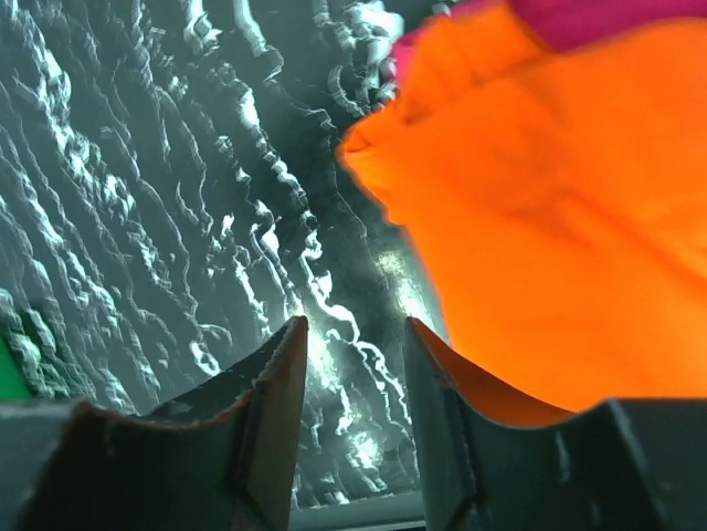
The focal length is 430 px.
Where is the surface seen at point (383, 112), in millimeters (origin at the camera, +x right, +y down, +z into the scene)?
(14, -84, 229)

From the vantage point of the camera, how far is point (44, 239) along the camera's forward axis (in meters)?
0.509

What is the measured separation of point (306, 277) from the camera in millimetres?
371

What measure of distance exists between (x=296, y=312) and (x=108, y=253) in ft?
0.787

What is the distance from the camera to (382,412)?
372mm

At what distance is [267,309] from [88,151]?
25.8 cm

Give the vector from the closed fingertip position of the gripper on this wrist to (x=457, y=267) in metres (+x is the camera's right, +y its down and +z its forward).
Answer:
(0.050, -0.021, 0.060)

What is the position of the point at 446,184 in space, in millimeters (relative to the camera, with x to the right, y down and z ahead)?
(40, -38, 194)

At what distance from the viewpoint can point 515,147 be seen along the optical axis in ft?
0.595

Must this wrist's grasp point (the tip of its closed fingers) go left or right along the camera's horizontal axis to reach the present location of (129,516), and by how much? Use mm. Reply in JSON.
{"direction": "left", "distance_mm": 20}

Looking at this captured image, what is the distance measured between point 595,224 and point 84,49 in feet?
1.562

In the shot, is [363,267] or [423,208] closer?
[423,208]

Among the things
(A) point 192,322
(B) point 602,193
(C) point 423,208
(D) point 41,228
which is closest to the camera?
(B) point 602,193

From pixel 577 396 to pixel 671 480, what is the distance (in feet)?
0.661

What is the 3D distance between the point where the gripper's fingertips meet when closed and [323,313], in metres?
0.226

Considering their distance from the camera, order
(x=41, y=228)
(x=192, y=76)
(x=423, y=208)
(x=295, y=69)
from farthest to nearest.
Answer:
(x=41, y=228) > (x=192, y=76) > (x=295, y=69) > (x=423, y=208)

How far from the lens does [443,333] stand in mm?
332

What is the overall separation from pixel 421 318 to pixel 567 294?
152 millimetres

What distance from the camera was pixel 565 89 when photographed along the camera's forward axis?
0.171 metres

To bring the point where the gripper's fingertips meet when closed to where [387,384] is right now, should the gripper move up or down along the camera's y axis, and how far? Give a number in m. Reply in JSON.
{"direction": "down", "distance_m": 0.077}

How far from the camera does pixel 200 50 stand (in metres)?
0.363

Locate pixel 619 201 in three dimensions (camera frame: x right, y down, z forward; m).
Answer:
(0.108, -0.028, 0.177)

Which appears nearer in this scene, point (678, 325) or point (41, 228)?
point (678, 325)

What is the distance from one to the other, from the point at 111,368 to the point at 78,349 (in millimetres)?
58

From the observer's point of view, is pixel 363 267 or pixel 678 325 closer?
pixel 678 325

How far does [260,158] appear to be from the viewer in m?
0.363

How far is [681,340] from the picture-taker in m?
0.180
